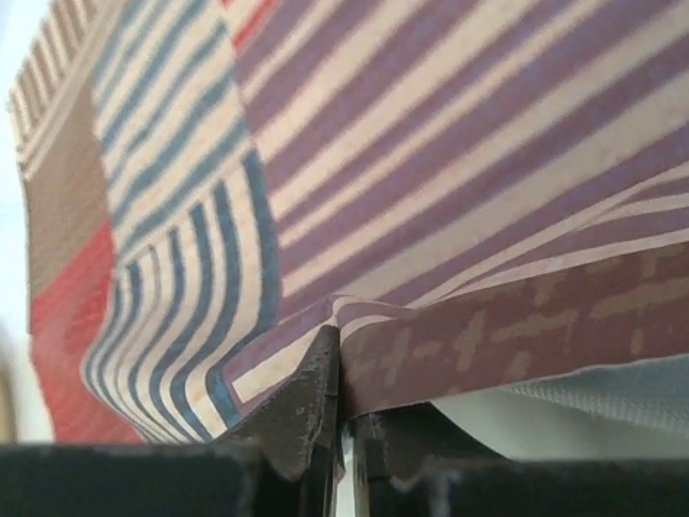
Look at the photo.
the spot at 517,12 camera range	14.5 centimetres.
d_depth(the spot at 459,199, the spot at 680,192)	4.1 centimetres.
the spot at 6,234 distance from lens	54.1 centimetres.
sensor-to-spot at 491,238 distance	15.1 centimetres.
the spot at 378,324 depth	12.4 centimetres.
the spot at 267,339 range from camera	21.5 centimetres.
